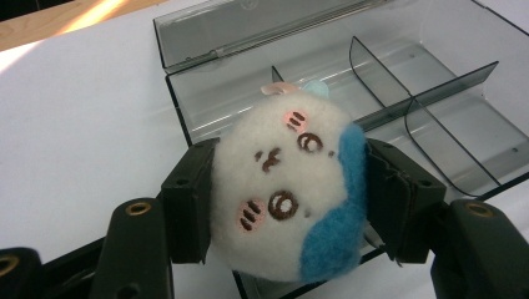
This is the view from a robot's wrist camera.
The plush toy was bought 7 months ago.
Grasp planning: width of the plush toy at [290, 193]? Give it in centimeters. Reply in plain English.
4.4 cm wide.
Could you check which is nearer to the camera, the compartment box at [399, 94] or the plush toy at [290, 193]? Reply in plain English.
The plush toy is the nearer one.
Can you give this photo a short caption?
A white and blue plush toy is held between black gripper fingers above a clear divided box.
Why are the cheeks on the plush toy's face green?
The plush toy's cheeks are pink, not green.
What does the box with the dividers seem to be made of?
Clear, grey-tinted plastic
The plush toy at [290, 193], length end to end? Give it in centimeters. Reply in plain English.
I'd put the plush toy at [290, 193] at 6.5 cm.
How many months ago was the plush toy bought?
7 months ago
